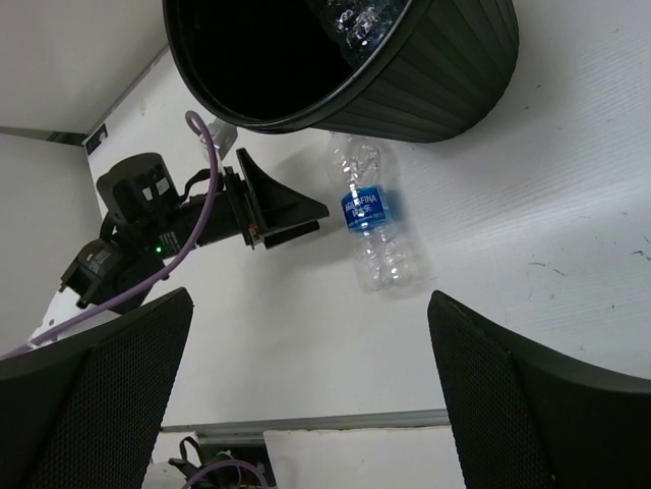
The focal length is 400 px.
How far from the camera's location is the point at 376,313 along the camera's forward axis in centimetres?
53.4

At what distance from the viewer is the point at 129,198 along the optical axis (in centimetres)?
41.0

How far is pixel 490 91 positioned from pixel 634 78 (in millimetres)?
122

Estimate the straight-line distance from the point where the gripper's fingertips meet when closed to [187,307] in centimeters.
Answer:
4.5

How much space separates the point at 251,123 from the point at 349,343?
37.8cm

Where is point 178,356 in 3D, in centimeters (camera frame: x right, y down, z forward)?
(-5.1, 3.7, 13.8)

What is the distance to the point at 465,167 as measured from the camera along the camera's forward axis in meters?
0.449

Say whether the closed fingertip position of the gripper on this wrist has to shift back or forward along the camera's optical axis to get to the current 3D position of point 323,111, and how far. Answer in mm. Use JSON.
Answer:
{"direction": "forward", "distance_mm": 86}

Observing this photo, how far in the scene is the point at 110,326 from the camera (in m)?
0.106

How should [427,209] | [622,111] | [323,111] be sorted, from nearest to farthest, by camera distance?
1. [323,111]
2. [622,111]
3. [427,209]

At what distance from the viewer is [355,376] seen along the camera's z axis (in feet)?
1.850

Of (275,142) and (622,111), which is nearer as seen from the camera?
(622,111)

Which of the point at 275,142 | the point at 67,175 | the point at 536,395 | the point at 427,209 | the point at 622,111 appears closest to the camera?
the point at 536,395

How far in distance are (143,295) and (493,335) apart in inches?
16.58

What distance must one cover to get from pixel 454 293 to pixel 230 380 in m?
0.458

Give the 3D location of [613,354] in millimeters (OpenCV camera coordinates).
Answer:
(279, 100, 382)

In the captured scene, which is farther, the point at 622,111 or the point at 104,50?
the point at 104,50

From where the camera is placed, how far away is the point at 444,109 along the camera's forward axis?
34.1cm

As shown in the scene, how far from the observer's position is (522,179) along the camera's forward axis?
1.364 feet

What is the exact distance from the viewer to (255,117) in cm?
29.0

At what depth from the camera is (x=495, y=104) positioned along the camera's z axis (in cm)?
42.1

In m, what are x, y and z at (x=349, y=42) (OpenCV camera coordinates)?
(0.020, -0.178, 0.340)

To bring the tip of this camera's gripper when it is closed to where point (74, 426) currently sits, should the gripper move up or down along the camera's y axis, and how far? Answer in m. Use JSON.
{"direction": "down", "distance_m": 0.020}

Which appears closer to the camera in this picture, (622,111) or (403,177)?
(622,111)

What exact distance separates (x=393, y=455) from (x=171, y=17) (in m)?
0.554

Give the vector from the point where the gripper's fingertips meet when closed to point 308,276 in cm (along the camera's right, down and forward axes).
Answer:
(-1.9, 2.2, 44.8)
